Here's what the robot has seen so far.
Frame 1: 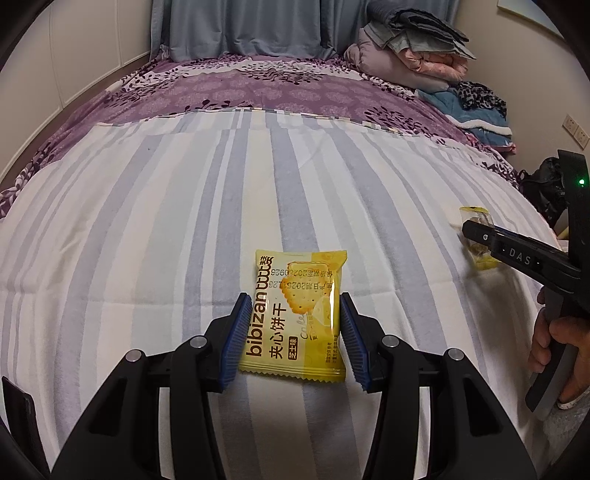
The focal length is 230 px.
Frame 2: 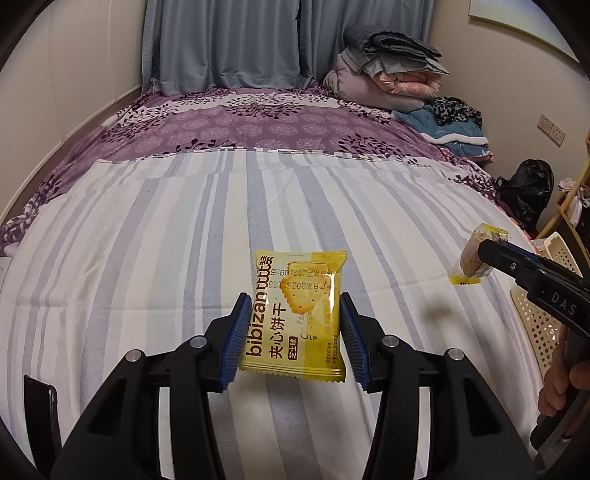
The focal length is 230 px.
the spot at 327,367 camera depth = 99 mm
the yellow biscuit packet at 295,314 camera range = 110 mm
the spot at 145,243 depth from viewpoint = 242 mm
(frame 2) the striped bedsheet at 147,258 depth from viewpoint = 226 mm
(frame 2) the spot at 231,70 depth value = 1018 mm
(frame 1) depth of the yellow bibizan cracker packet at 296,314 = 111 mm
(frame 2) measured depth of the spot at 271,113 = 798 mm
